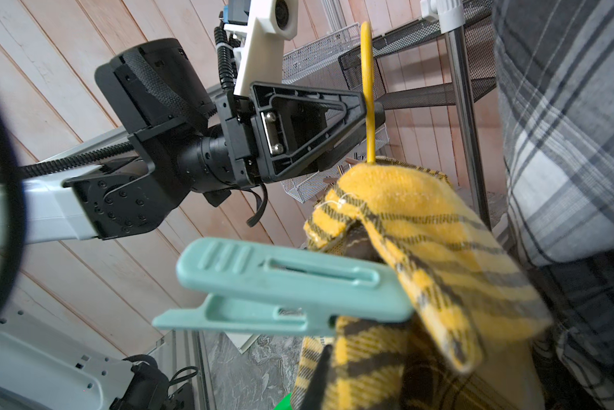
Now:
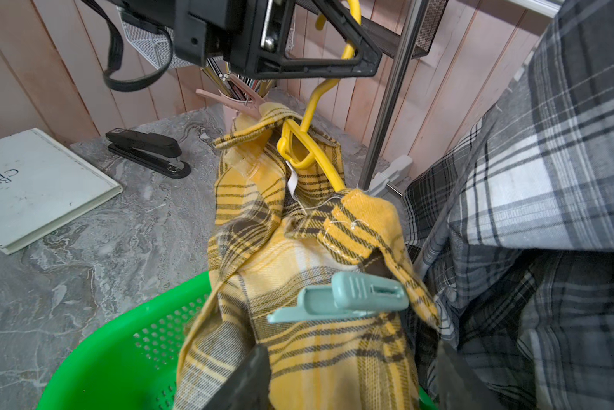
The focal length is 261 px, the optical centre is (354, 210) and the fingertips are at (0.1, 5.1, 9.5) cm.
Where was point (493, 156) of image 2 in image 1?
[510, 167]
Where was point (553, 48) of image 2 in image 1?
[500, 48]
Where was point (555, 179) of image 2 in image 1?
[565, 165]
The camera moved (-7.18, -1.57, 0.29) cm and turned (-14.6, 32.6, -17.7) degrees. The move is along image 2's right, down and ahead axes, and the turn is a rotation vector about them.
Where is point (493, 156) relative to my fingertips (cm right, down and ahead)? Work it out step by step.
Match in image 1: (510, 167)
Lens distortion: small
Corrected for the turn = (510, 167) rotated by (14.6, -32.6, 17.7) degrees = (365, 130)
Shift in x = 365 - 493 = -128 px
Pixels from centre = 365 - 354 = 11 px
Depth = (focal length * move right - pixels from centre * move ahead) / shift = (261 * (-7.18) - 11 * 0.29) / (-128) = (-1873.98 - 3.19) / (-128) = -1877.17 / (-128) = 14.7 cm
Right of the camera ~ 7.9 cm
Down from the camera ~ -2.8 cm
Offset = (right, down, depth) - fingertips = (7.9, -2.8, 14.7) - (0.1, 5.1, 9.5) = (7.8, -7.9, 5.2) cm
Would closing now pinch that exact spot? no
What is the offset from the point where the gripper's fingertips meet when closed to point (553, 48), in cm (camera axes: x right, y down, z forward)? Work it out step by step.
Match in image 1: (500, 48)
Lens distortion: small
Corrected for the turn = (500, 48) rotated by (14.6, -32.6, 17.7) degrees = (399, 15)
Shift in x = 399 - 553 = -154 px
Pixels from centre = 399 - 354 = 45 px
Depth = (focal length * move right - pixels from centre * move ahead) / shift = (261 * (-7.18) - 45 * 0.29) / (-154) = (-1873.98 - 13.05) / (-154) = -1887.03 / (-154) = 12.3 cm
Right of the camera ~ 9.5 cm
Down from the camera ~ -7.2 cm
Offset = (right, down, depth) - fingertips = (9.5, -7.2, 12.3) - (0.1, 5.1, 9.5) = (9.4, -12.3, 2.8) cm
Would closing now pinch that exact spot? no
